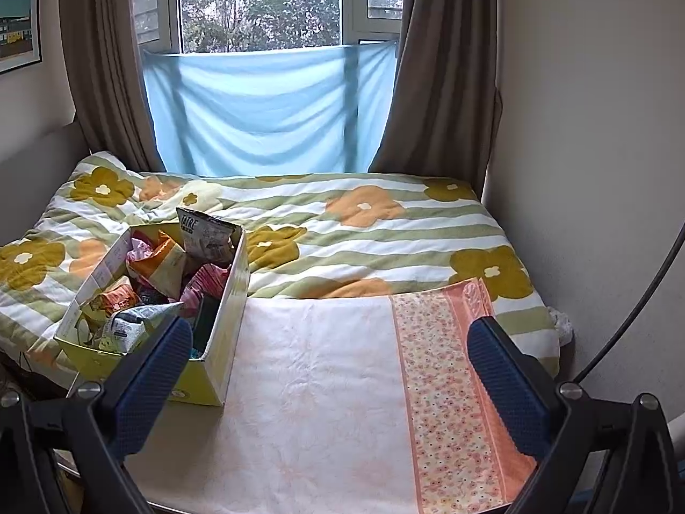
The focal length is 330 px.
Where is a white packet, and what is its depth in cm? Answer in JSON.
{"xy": [207, 235], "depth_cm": 51.0}
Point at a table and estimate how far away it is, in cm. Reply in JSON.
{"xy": [326, 424], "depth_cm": 38.3}
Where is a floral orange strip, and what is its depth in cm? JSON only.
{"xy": [449, 396], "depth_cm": 40.6}
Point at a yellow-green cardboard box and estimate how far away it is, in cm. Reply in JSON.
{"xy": [210, 358], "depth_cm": 35.6}
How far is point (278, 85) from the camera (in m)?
1.522
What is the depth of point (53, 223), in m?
0.951
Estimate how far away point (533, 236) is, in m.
1.039
